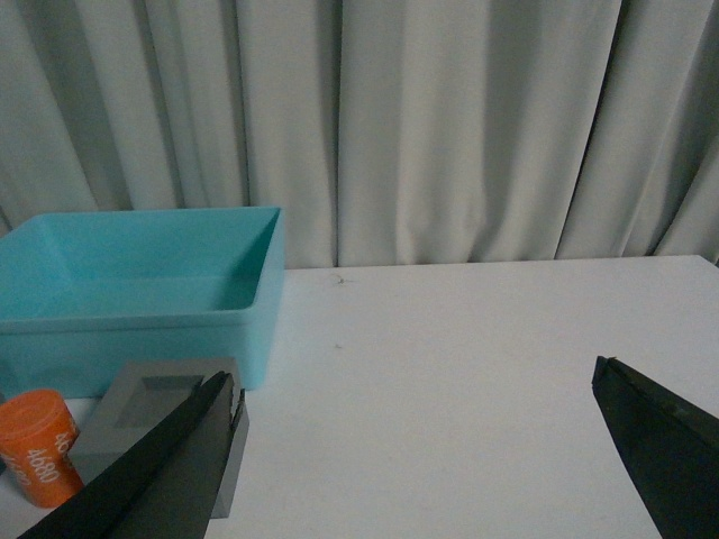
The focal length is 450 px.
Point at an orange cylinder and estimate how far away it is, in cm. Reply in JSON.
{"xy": [38, 429], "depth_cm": 30.9}
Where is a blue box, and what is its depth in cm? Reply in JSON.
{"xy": [106, 289], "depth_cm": 60.5}
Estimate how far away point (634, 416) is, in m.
0.087
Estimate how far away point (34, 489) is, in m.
0.331
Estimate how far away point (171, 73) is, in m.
0.499
